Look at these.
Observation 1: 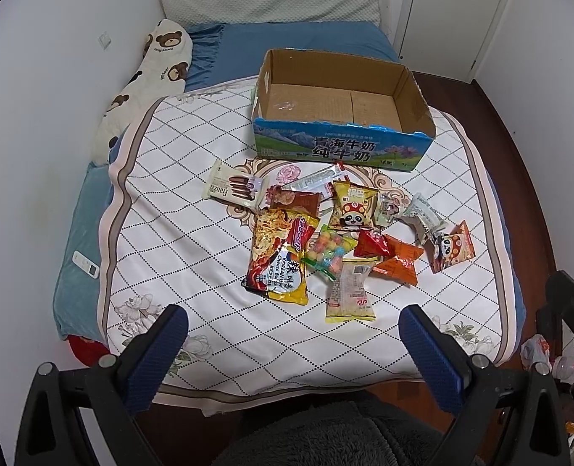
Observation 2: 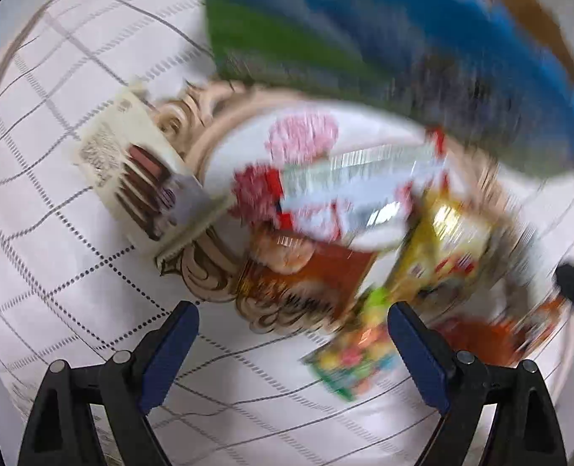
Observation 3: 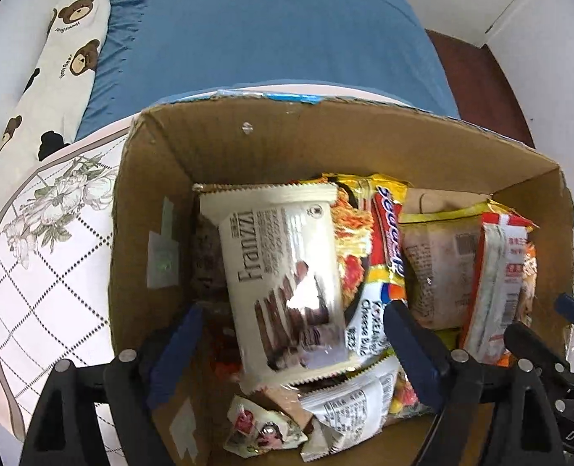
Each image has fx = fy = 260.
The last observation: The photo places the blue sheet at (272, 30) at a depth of 23.7 inches.
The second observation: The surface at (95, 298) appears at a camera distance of 5.7 inches.
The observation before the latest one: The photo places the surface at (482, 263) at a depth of 6.6 inches.
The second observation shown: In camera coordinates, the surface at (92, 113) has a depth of 4.9 inches.
